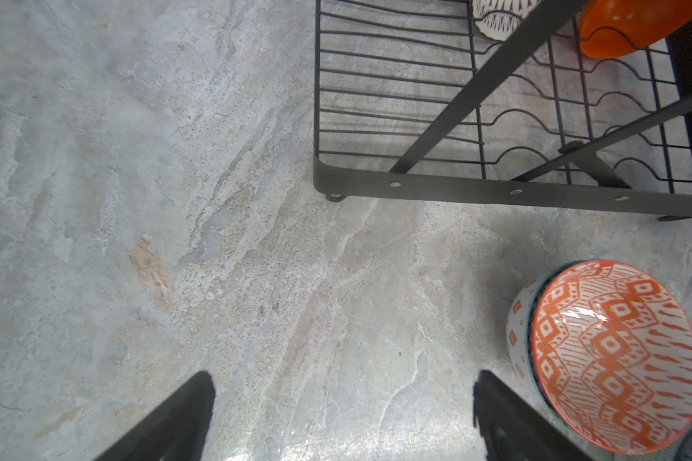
[request] After the wrist spins the camera 360 degrees about its viewing axis, where does the glossy orange bowl at [645, 10] appear, right or left?
[reply] Right.
[request] Rotate the picture 90 degrees clockwise: which edge, top or bottom, is the glossy orange bowl at [645, 10] now closer to?
[reply] Bottom.
